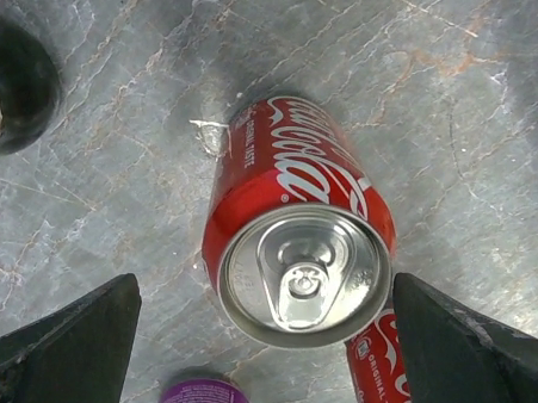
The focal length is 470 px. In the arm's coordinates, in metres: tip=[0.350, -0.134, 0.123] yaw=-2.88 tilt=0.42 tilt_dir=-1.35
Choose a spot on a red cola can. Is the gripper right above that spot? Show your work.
Red cola can: pixel (300, 240)
Where the gripper would land: (263, 278)
Gap right in the picture ~ 0.011 m
Gap up in the picture ~ 0.017 m
Picture right, in the arm's axes = (cos(yaw), sin(yaw)) = (cos(-2.88), sin(-2.88)) = (-0.966, -0.259)
Picture up, in the arm's axes = (-sin(yaw), cos(yaw)) = (0.259, -0.966)
Move = gap right * picture right + gap up * picture up = 0.011 * (-0.966, -0.259) + 0.017 * (0.259, -0.966) = (-0.006, -0.019) m
Goal = tip + move = (0.350, -0.134) + (-0.006, -0.019) = (0.344, -0.153) m
Length of the move = sqrt((-0.006)**2 + (-0.019)**2) = 0.01992 m
Lined up (within 0.02 m)? 0.01992 < 0.02, so yes
